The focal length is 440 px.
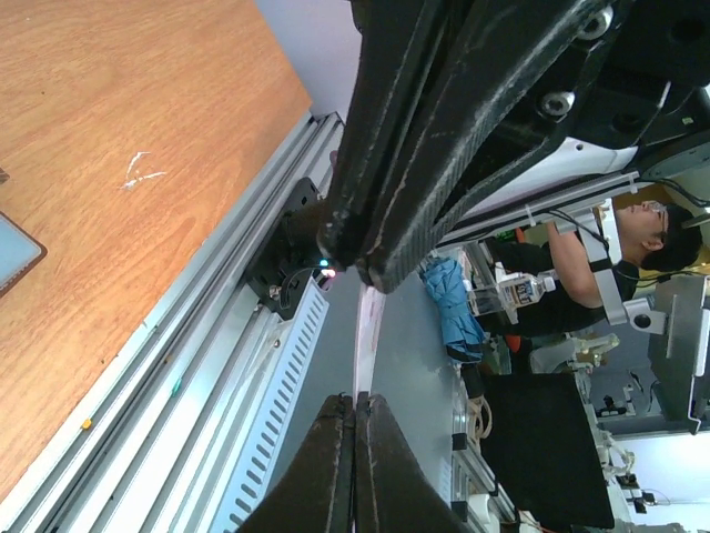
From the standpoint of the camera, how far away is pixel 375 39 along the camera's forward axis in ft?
0.25

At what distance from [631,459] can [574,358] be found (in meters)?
0.70

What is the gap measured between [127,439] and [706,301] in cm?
78.3

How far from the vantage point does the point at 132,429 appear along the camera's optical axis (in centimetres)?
27.8

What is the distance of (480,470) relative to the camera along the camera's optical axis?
738mm

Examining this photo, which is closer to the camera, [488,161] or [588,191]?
[488,161]

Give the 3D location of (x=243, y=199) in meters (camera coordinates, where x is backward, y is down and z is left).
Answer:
(-0.445, -0.065, 0.111)

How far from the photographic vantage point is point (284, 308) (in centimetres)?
43.0

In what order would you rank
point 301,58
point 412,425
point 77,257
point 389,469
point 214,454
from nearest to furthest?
point 389,469 < point 77,257 < point 214,454 < point 412,425 < point 301,58

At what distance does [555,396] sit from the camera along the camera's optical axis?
137.2 cm

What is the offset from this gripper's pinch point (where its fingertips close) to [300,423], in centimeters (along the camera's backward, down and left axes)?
(-32.0, 12.0, 5.0)

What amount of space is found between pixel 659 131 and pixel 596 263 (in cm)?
42.6

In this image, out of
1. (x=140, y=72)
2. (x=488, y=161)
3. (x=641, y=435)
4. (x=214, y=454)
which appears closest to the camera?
(x=488, y=161)

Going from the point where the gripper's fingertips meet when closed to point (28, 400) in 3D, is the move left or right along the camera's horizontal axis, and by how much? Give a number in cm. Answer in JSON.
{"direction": "left", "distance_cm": 17.5}

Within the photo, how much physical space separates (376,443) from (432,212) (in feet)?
0.13

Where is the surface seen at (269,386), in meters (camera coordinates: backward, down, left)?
(-0.393, 0.112, 0.075)

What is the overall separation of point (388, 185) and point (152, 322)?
286 millimetres

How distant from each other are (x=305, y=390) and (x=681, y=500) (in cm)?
351.0

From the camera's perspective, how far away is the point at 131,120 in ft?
1.14

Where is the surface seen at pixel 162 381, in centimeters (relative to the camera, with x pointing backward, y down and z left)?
(-30.5, 8.3, 13.4)

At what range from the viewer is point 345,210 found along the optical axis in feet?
0.25

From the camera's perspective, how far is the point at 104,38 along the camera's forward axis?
346mm

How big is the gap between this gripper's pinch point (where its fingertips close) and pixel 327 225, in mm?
44

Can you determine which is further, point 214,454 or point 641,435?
point 641,435

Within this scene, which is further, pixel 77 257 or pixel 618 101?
pixel 77 257

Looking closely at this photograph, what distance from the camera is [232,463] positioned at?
334mm

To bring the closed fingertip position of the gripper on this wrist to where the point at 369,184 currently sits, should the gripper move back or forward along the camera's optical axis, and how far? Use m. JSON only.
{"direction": "back", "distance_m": 0.018}
